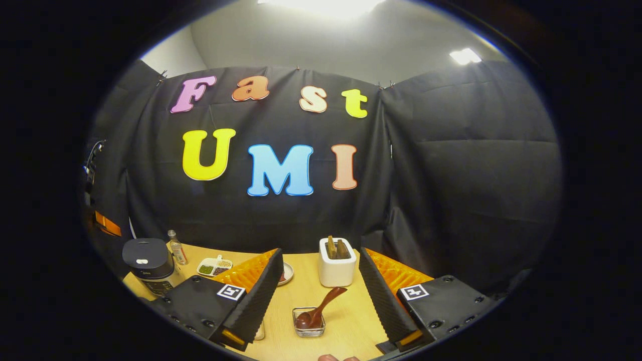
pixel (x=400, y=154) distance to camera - 93.8 cm.
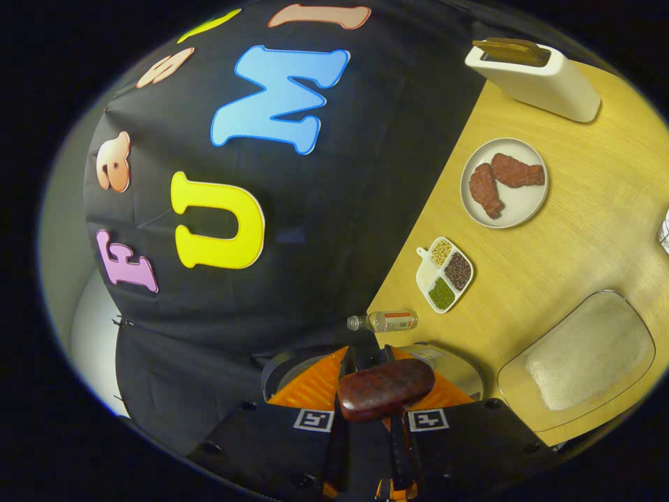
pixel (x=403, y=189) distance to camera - 58.7 cm.
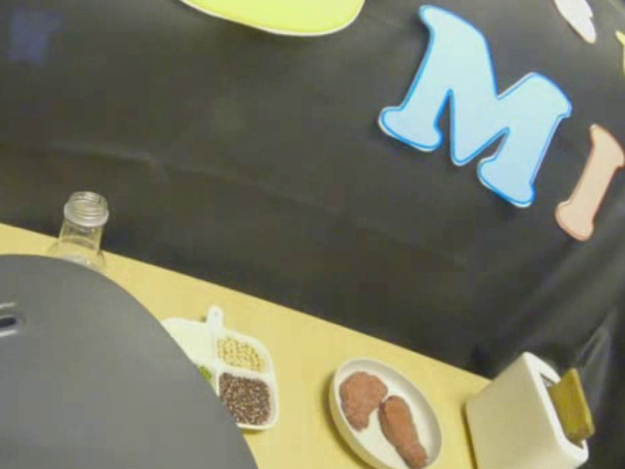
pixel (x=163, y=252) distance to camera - 65.8 cm.
